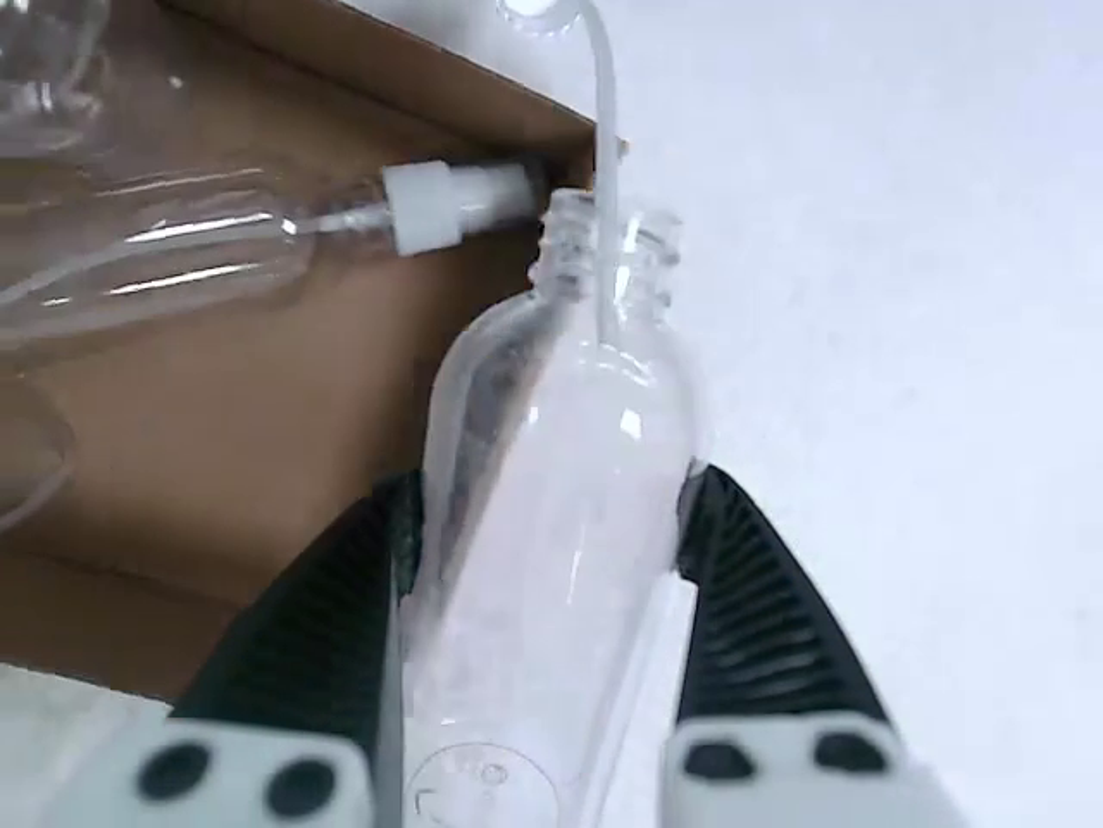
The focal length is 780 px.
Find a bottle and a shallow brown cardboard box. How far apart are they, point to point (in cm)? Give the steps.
Bottle: pixel (97, 276), depth ≈ 22.1 cm
Shallow brown cardboard box: pixel (231, 430), depth ≈ 23.0 cm
Offset in the image plane ≈ 5.5 cm
Depth offset = 23.0 − 22.1 = 0.9 cm
Straight-line distance = √(offset in the image plane² + depth offset²) = √(5.5² + 0.9²) = 5.6 cm
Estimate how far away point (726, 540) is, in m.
0.117
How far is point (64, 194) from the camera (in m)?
0.218
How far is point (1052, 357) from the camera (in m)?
0.272
